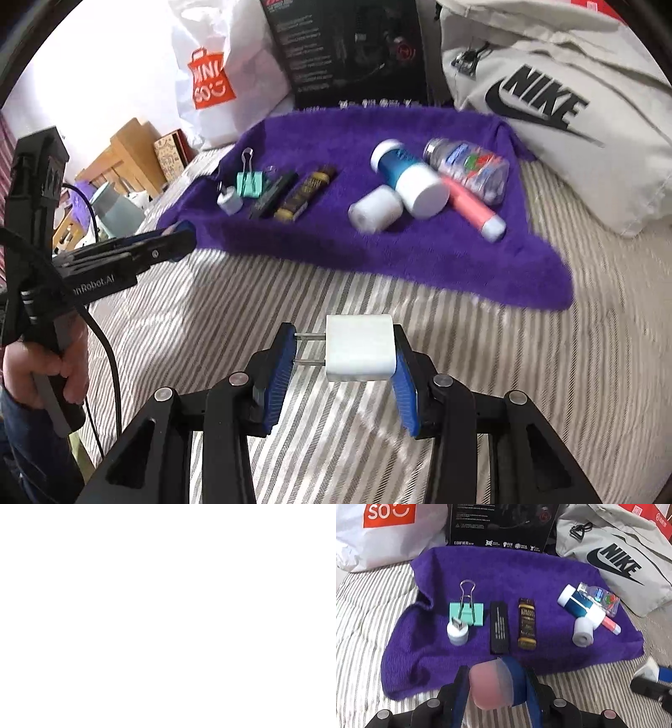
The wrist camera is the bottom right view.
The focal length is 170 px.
### Which is farther away in this picture, the blue-white tube located at (581, 606) or the small white adapter located at (457, 632)? Format: JSON
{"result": "blue-white tube"}

### Width of the small white adapter located at (457, 632) please. In inches, please. Format: JSON
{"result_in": 1}

### depth check: the pink stick located at (611, 625) vs the brown bar located at (527, 626), which is farther
Format: JSON
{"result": "pink stick"}

